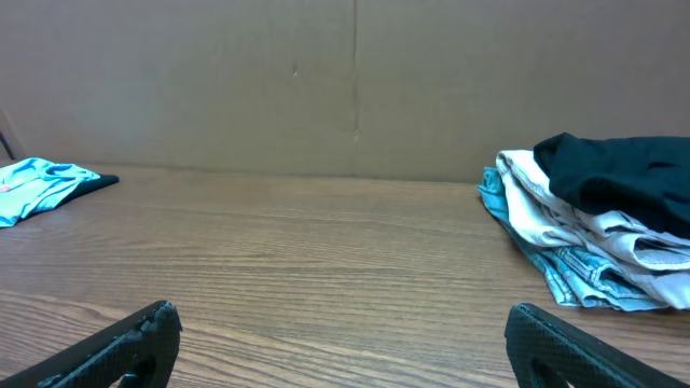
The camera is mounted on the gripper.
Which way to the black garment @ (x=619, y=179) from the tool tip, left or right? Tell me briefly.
Should be right.
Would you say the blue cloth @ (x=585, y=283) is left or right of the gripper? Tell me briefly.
Should be right.
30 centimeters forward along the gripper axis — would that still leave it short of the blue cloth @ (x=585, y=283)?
no
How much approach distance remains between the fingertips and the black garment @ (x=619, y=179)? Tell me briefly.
Estimated 20.5 centimeters.
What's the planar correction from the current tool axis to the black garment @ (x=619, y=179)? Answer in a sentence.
It's 23.7 centimeters right and 4.2 centimeters down in the gripper's frame.
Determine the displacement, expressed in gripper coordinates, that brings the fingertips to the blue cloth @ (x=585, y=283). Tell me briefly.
Shift 23.0 centimeters right, 14.4 centimeters down and 19.2 centimeters forward.
